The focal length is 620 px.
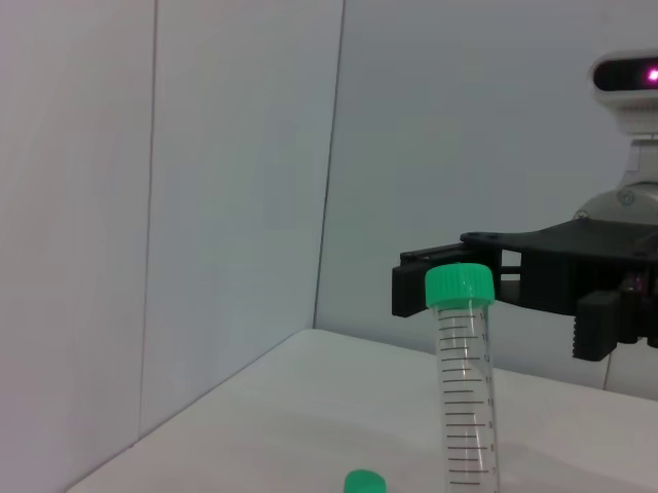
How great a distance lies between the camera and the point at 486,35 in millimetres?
751

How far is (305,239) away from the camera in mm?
817

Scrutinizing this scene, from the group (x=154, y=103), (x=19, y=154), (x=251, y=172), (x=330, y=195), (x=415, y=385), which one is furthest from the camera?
(x=330, y=195)

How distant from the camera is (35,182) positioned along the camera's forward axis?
1.269 ft

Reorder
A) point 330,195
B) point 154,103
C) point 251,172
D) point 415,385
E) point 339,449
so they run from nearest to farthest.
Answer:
point 154,103 → point 339,449 → point 251,172 → point 415,385 → point 330,195

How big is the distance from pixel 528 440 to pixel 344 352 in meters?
0.260

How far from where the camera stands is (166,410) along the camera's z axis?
577mm

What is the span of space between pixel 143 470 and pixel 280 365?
0.260m

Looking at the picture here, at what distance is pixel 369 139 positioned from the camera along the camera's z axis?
2.697 ft

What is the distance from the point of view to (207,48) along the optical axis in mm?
532

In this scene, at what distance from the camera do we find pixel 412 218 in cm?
82.1

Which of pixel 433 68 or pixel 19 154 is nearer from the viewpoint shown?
pixel 19 154

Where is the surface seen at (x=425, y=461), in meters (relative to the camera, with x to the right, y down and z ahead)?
(0.092, 0.190, 0.563)

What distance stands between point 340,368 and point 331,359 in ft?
0.086

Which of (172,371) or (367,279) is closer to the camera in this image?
(172,371)

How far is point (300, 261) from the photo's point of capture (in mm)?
812

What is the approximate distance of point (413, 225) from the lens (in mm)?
822

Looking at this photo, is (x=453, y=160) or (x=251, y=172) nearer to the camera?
(x=251, y=172)

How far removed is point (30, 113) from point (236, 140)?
249 mm

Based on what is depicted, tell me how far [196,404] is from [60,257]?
0.844 feet

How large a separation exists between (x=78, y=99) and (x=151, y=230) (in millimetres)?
128

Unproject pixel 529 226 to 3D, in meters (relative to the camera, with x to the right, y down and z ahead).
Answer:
(0.254, -0.028, 0.771)

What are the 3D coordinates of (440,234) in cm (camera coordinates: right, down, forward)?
(15.3, -1.9, 81.2)
